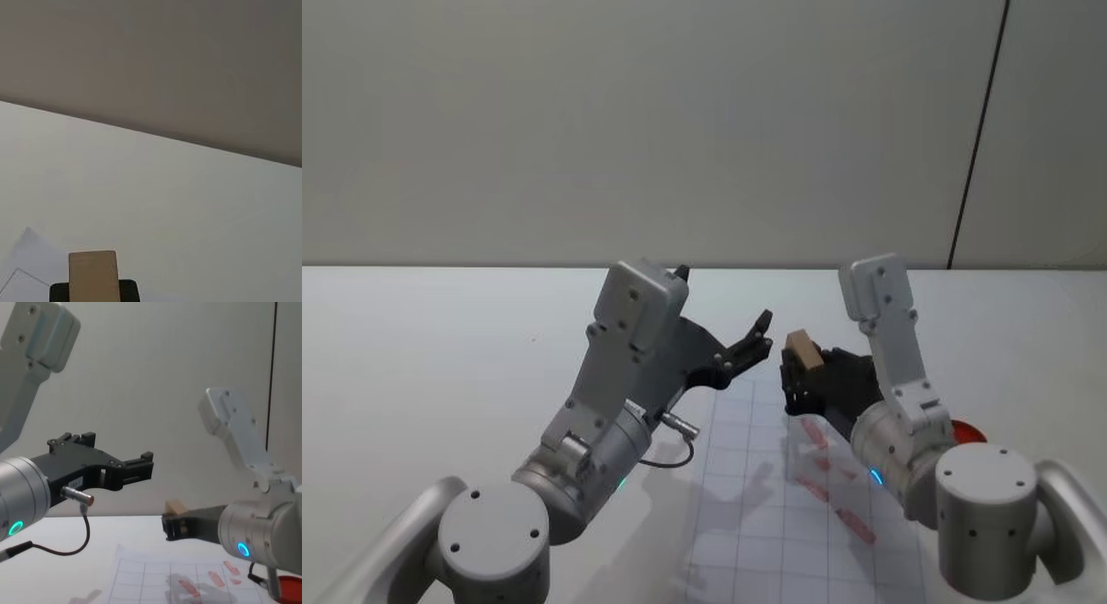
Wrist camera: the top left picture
<question>Give me the depth of point column 16, row 232. Report lengths in centimetres. Number only.</question>
<answer>31.0</answer>
<question>camera to point column 70, row 126 distance pls
Report lengths in centimetres. Number only.</question>
<answer>41.3</answer>
<question>point column 99, row 74 further from lens than point column 283, row 293
Yes or no?</question>
<answer>yes</answer>
<question>In three-dimensional space, how far apart are point column 283, row 293 and point column 297, row 70? Report lengths in centimetres. Number only.</question>
<answer>17.5</answer>
<question>Guess how far point column 297, row 70 is from the lens. Report lengths in centimetres. Number only.</question>
<answer>37.0</answer>
<question>Camera distance of point column 172, row 171? Report lengths in centimetres. Number only.</question>
<answer>38.3</answer>
<question>Is the gap between the camera and point column 169, row 12 smaller than 52 centimeters? Yes or no?</question>
<answer>yes</answer>
